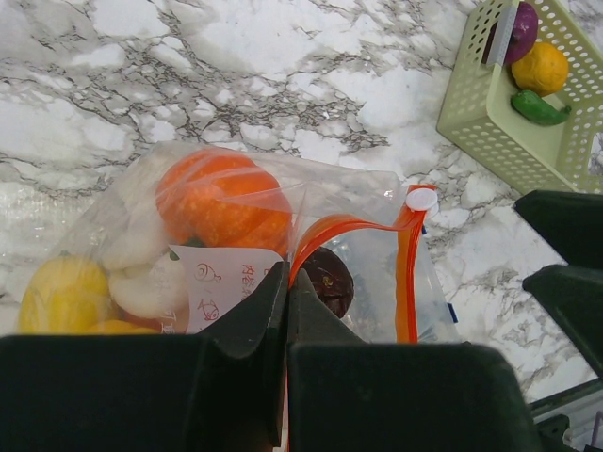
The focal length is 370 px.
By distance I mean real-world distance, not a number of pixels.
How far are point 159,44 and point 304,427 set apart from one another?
364 mm

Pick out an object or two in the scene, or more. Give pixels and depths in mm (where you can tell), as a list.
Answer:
- orange fruit [221, 198]: 204 mm
- dark purple fruit [328, 278]
- white slider [421, 199]: 185 mm
- orange-red zipper [316, 235]

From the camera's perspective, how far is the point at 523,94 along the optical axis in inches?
20.76

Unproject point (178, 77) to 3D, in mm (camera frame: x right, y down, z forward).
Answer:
(-112, -137, 327)

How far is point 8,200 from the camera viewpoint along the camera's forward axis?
270 millimetres

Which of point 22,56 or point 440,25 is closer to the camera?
point 22,56

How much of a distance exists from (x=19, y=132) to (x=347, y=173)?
11.49 inches

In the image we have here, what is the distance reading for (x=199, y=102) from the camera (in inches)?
13.25

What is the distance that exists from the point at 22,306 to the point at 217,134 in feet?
0.67

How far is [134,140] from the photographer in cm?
31.1

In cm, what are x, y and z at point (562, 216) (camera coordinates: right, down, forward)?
(12.5, -0.7, 17.7)

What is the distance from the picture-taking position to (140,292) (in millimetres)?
241

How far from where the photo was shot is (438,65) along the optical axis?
481 mm

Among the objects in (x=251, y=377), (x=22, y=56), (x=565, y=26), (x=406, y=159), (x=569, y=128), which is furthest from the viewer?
(x=569, y=128)

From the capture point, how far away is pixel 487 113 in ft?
1.32

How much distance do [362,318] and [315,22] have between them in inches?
12.95

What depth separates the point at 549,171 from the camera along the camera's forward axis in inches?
18.37

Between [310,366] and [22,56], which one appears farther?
[22,56]
